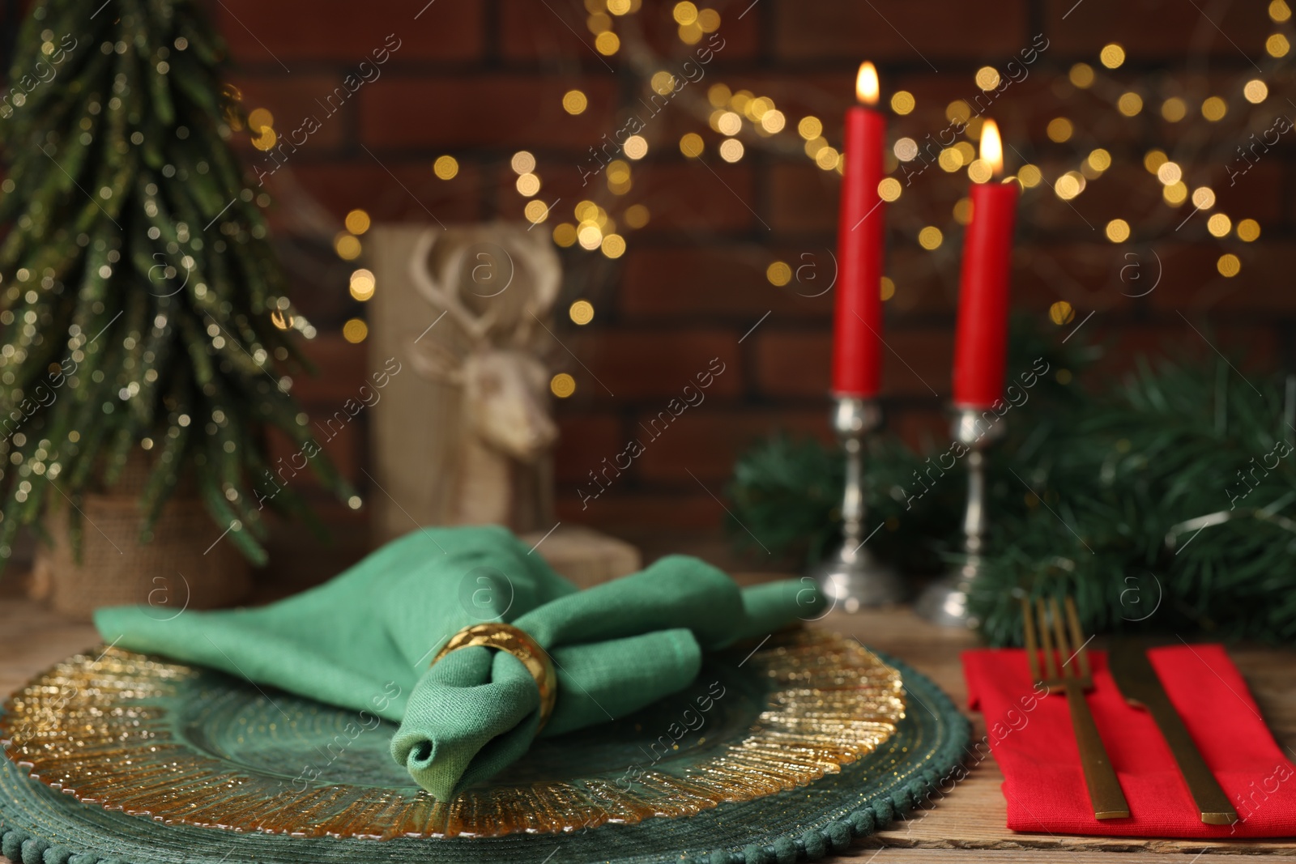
I'd like the distance from the camera to the silver candlestick holder @ (852, 557). I need it in inches. Roughly is fine. Format: JSON
Answer:
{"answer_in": 36}
I'd like the distance from the camera to the gold fork. I need it in inches. Roughly is fine. Format: JSON
Answer:
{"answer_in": 28}
i need the depth for the gold knife
I need it in inches. Roughly is fine. Format: JSON
Answer:
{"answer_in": 27}
Distance of the red candle @ (861, 248) relative to the burlap pot @ (134, 563) (inches)? Roughly is fine. Format: JSON
Answer:
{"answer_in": 16}
So is the red candle @ (861, 248) further from the camera than 80 inches, would you say? Format: JSON
Answer:
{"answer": false}
What is the Euclidean distance between the spot at pixel (1080, 583) and the gold knife @ (1170, 728) (inches)? Roughly is fine. Format: JSON
Answer:
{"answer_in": 6}
I'd like to know which is nearer the camera: the burlap pot or the spot at pixel (679, 205). Format: JSON
Answer:
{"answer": "burlap pot"}
For the log: distance between the gold fork @ (1076, 699) and the silver candlestick holder @ (852, 557) (inches)? Roughly is fine. Format: JSON
Answer:
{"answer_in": 9}
